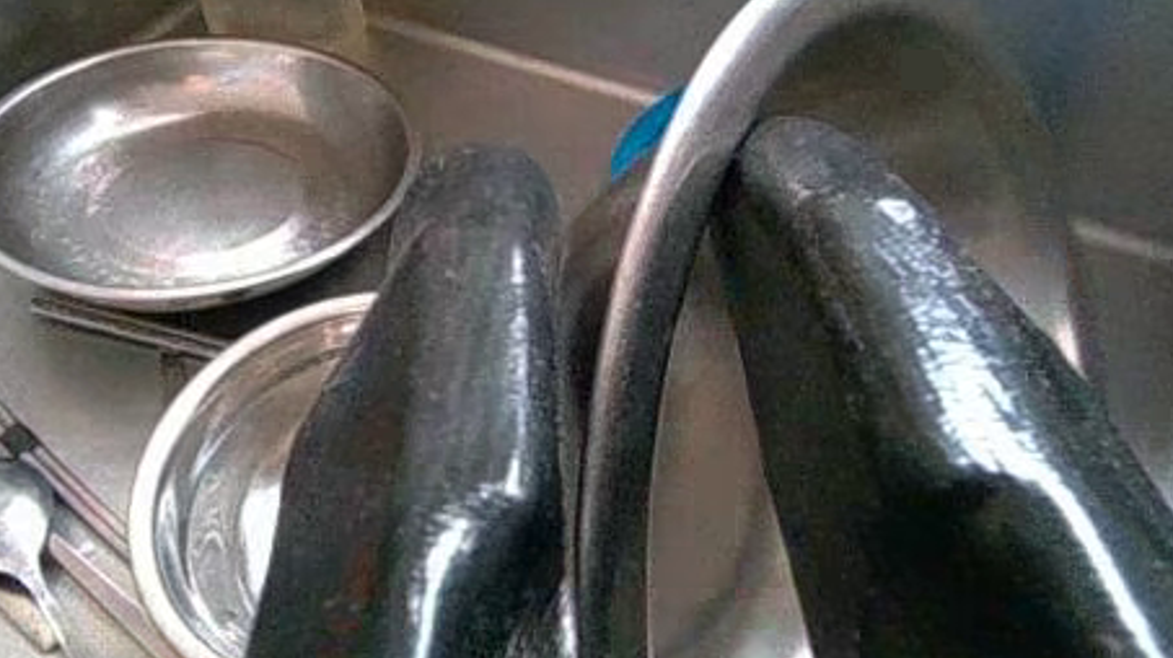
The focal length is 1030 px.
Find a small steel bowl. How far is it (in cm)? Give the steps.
Pixel: (213, 459)
Opposite edges: (165, 636), (278, 319)
Apparent span = √((278 − 165)² + (636 − 319)²) = 337 px
Physical span ≈ 10.6 cm
Distance from the camera = focal length × physical span ÷ apparent span = 1030 × 10.6 ÷ 337 = 32.4 cm
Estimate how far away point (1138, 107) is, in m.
0.37
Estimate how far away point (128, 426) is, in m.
0.37
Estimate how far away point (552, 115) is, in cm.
49.1
